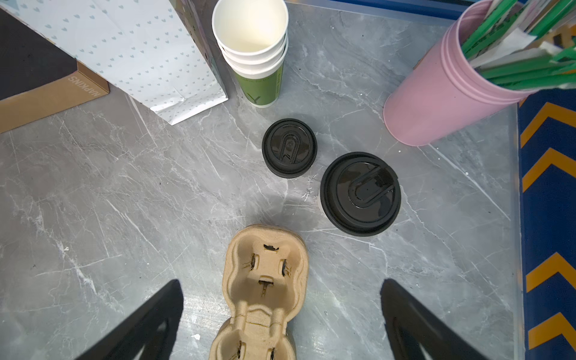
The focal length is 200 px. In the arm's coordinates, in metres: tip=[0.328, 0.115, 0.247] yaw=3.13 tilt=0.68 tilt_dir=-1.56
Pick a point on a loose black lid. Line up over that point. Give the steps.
Loose black lid: pixel (289, 148)
Spot straight below the gripper: (284, 245)
Offset right in the picture: about 0.005 m
Offset up in the picture: about 0.135 m
Picture right, in the arm's axes = (cos(yaw), sin(yaw)) = (cos(3.13), sin(3.13)) = (-1.000, 0.012)
Picture up, in the arm's axes = (-sin(yaw), cos(yaw)) = (-0.012, -1.000)
Move = offset right * picture right + offset up * picture up = 0.005 * (-1.000, 0.012) + 0.135 * (-0.012, -1.000) = (-0.007, -0.135) m
Target = tip + move = (0.328, 0.115) + (-0.007, -0.135) = (0.321, -0.020) m
Distance to move = sqrt((-0.007)^2 + (-0.135)^2) = 0.135 m
Lined up already (within 0.02 m)? 0.135 >= 0.02, so no
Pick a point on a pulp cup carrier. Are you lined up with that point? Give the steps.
Pulp cup carrier: pixel (265, 280)
Spot straight below the gripper: (284, 245)
Offset right in the picture: about -0.028 m
Offset up in the picture: about -0.046 m
Picture right, in the arm's axes = (cos(yaw), sin(yaw)) = (cos(3.13), sin(3.13)) = (-1.000, 0.012)
Picture up, in the arm's axes = (-sin(yaw), cos(yaw)) = (-0.012, -1.000)
Move = offset right * picture right + offset up * picture up = -0.028 * (-1.000, 0.012) + (-0.046) * (-0.012, -1.000) = (0.029, 0.046) m
Target = tip + move = (0.328, 0.115) + (0.029, 0.046) = (0.357, 0.161) m
Distance to move = sqrt(0.029^2 + 0.046^2) = 0.054 m
Lined up (within 0.02 m)? 0.054 >= 0.02, so no
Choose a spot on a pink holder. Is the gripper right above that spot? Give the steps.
Pink holder: pixel (436, 93)
Spot straight below the gripper: (284, 245)
Offset right in the picture: about 0.185 m
Offset up in the picture: about 0.176 m
Picture right, in the arm's axes = (cos(yaw), sin(yaw)) = (cos(3.13), sin(3.13)) = (-1.000, 0.012)
Picture up, in the arm's axes = (-sin(yaw), cos(yaw)) = (-0.012, -1.000)
Move = offset right * picture right + offset up * picture up = 0.185 * (-1.000, 0.012) + 0.176 * (-0.012, -1.000) = (-0.187, -0.174) m
Target = tip + move = (0.328, 0.115) + (-0.187, -0.174) = (0.141, -0.059) m
Distance to move = sqrt((-0.187)^2 + (-0.174)^2) = 0.255 m
Lined up (within 0.02 m)? 0.255 >= 0.02, so no
